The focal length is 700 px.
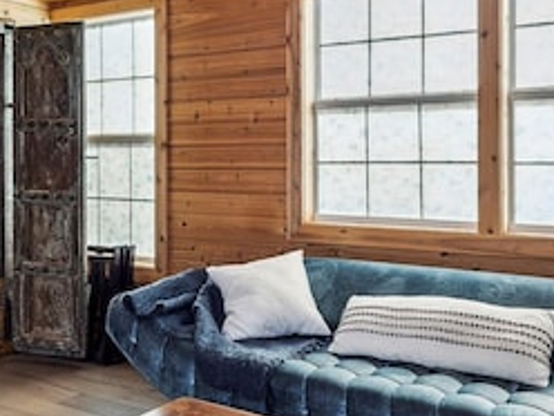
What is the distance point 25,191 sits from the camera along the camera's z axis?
447 centimetres

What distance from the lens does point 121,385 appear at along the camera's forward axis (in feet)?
13.0

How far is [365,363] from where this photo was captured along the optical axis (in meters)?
2.92

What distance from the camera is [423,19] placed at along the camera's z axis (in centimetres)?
348

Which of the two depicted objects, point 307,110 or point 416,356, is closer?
point 416,356

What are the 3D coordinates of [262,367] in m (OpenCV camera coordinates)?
(-0.05, 0.62, 2.82)

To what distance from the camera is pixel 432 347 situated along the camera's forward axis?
9.27 ft

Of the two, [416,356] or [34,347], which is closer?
[416,356]

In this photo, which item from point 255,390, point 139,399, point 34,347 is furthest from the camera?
point 34,347

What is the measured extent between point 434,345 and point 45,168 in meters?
2.69

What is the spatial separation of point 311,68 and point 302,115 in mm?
266

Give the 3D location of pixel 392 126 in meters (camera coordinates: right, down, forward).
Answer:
(0.61, -0.43, 3.63)

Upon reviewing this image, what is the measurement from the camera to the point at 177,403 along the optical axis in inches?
97.8

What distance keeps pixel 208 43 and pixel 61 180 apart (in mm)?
1226

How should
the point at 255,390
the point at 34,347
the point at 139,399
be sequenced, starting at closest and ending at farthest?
the point at 255,390
the point at 139,399
the point at 34,347

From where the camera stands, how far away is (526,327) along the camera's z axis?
274 centimetres

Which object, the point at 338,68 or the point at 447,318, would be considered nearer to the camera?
the point at 447,318

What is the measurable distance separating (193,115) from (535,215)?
206 centimetres

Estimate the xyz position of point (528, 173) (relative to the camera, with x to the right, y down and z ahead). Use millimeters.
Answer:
(1186, -169, 3250)

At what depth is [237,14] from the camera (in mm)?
3967

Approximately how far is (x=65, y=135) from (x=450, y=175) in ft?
7.55

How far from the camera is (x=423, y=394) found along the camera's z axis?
250cm

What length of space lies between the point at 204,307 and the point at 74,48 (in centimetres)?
196
